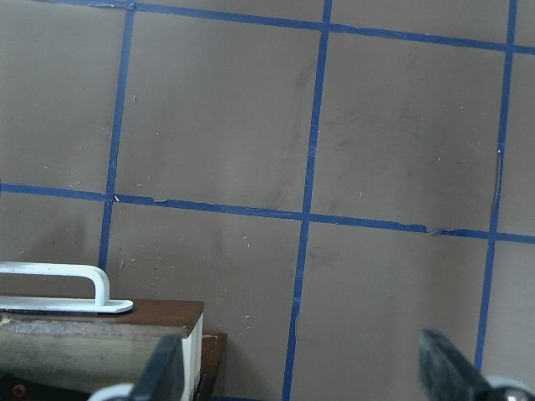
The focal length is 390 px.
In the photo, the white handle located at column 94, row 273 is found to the left of the gripper.
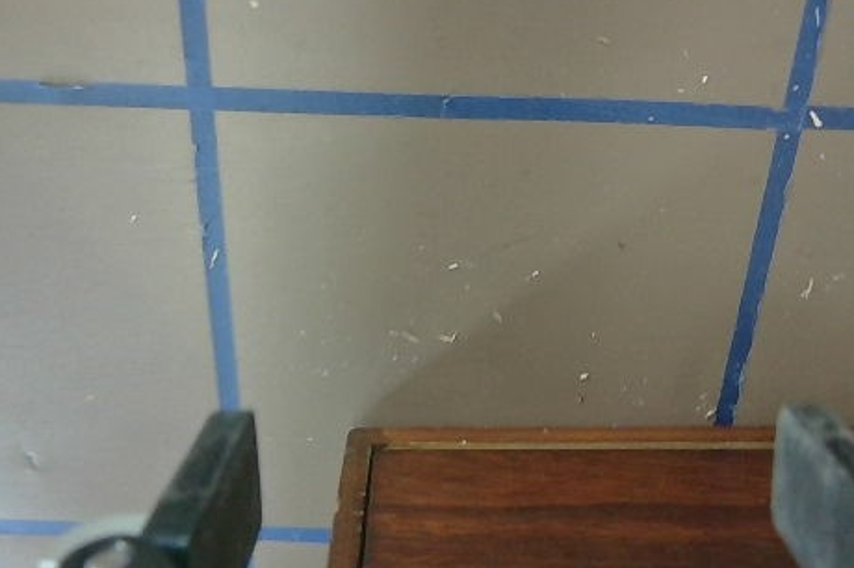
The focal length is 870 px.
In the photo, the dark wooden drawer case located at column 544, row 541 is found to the right of the gripper.
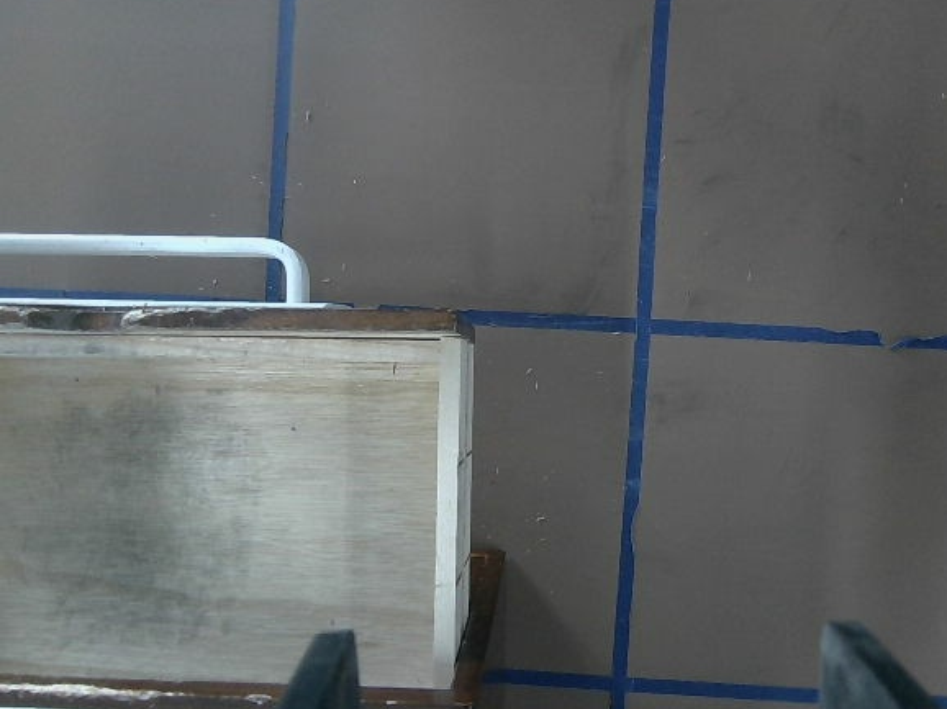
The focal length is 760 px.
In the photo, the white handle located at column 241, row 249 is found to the left of the gripper.
